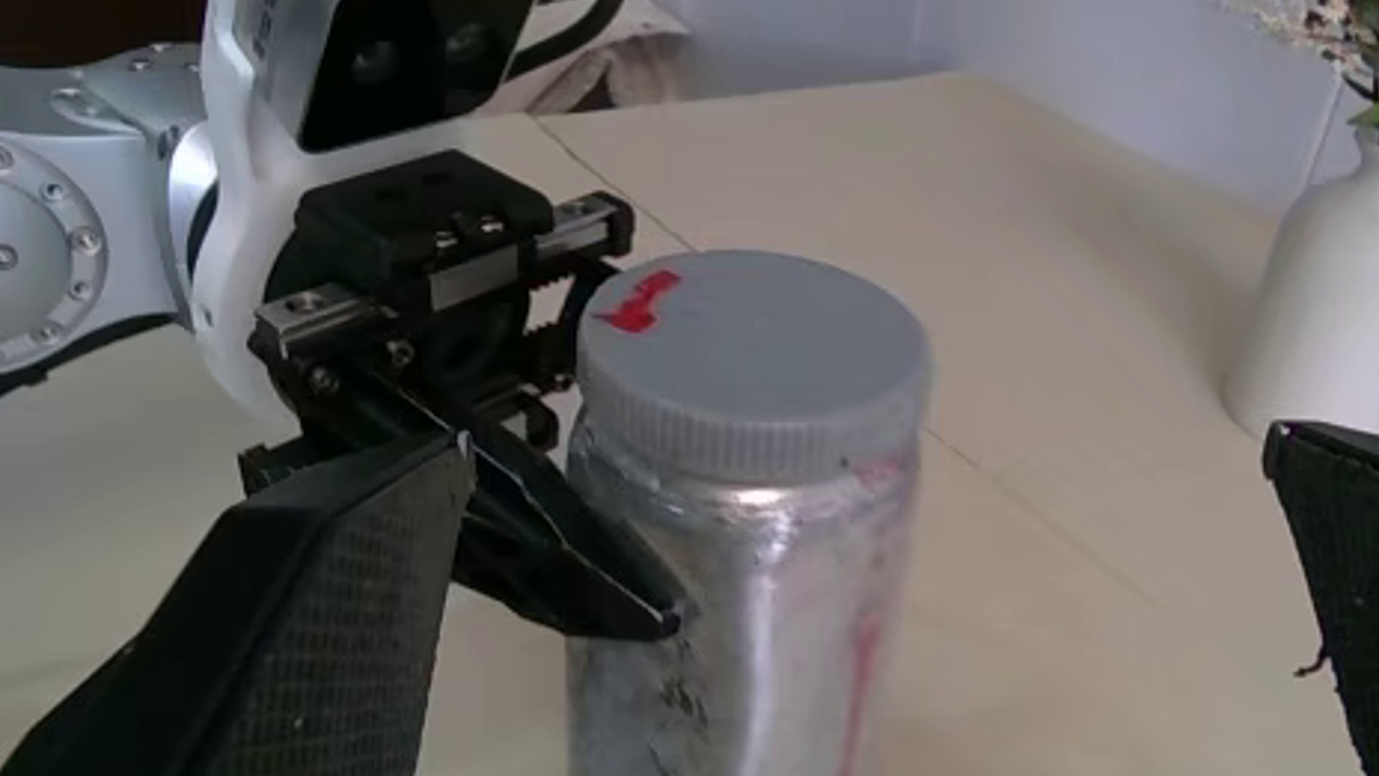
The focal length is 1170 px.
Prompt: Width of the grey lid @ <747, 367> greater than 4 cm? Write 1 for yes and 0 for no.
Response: 1

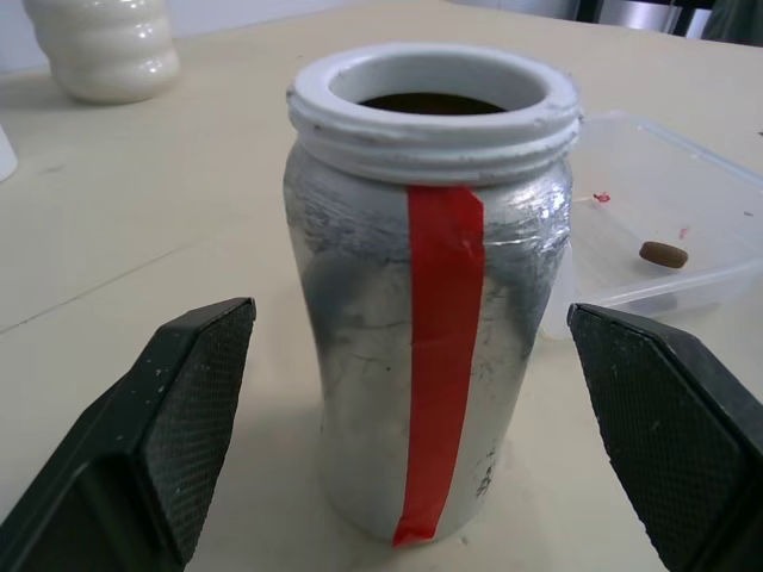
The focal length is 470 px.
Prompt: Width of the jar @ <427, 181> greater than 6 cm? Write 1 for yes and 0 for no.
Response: 0

